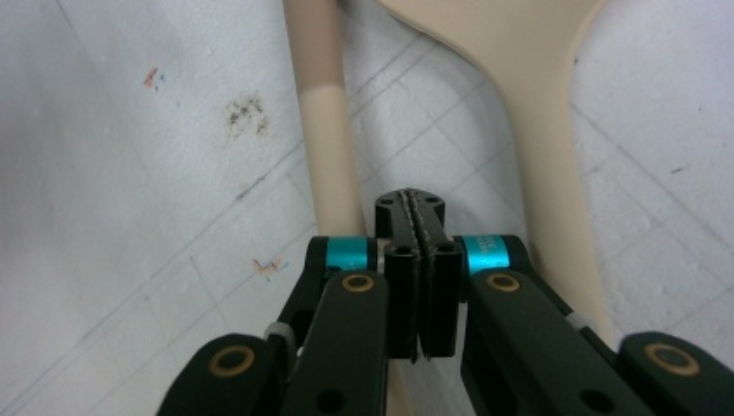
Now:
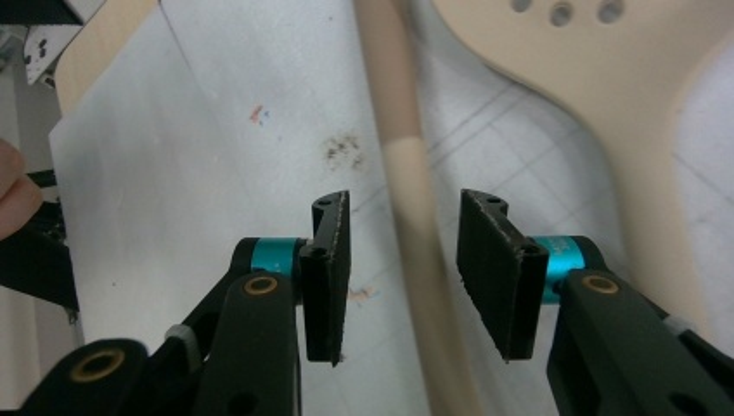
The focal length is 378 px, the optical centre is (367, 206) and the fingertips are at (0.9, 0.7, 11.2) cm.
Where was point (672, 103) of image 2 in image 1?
[568, 53]
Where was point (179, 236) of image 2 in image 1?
[69, 220]
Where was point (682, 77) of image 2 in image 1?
[577, 24]
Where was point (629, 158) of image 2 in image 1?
[528, 109]
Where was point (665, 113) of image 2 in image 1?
[562, 63]
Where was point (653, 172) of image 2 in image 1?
[550, 122]
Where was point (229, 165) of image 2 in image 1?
[122, 136]
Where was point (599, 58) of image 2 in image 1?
[502, 6]
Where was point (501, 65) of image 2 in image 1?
[408, 15]
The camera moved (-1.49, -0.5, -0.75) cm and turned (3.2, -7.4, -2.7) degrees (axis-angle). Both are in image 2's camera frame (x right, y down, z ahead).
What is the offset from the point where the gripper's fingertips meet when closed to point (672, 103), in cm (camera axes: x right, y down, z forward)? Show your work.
Same point in image 1: (568, 53)
Lens distortion: small
Without the rotation = (568, 53) rotated by (-3.2, 7.4, 2.7) degrees = (638, 77)
Shift in x = 638 - 672 = -34 px
Pixels from centre = 638 - 367 = 271 px
Depth = (focal length · move right - pixels from centre · move ahead) / shift = (378 · (-1.49) - 271 · (-0.75)) / (-34) = (-563.22 - (-203.25)) / (-34) = -359.97 / (-34) = 10.6 cm
Right of the camera = (x - centre x) · depth / focal length = (672 - 367) · 10.6 / 378 = 8.6 cm
Down from the camera = (y - centre y) · depth / focal length = (103 - 206) · 10.6 / 378 = -2.9 cm
From the fingertips = (right, down, depth) - fingertips = (8.6, -2.9, 10.6) - (0.9, 0.7, 11.2) = (7.7, -3.6, -0.6) cm
Between the fingers? no
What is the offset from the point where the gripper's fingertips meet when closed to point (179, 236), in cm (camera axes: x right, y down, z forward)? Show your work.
Same point in image 1: (69, 220)
Lens distortion: small
Without the rotation = (69, 220) rotated by (-3.2, 7.4, 2.7) degrees = (140, 227)
Shift in x = 140 - 179 = -39 px
Pixels from centre = 140 - 367 = -227 px
Depth = (focal length · move right - pixels from centre · move ahead) / shift = (378 · (-1.49) - (-227) · (-0.75)) / (-39) = (-563.22 - 170.25) / (-39) = -733.47 / (-39) = 18.8 cm
Right of the camera = (x - centre x) · depth / focal length = (179 - 367) · 18.8 / 378 = -9.4 cm
Down from the camera = (y - centre y) · depth / focal length = (236 - 206) · 18.8 / 378 = 1.5 cm
From the fingertips = (right, down, depth) - fingertips = (-9.4, 1.5, 18.8) - (0.9, 0.7, 11.2) = (-10.3, 0.8, 7.6) cm
Between the fingers? no
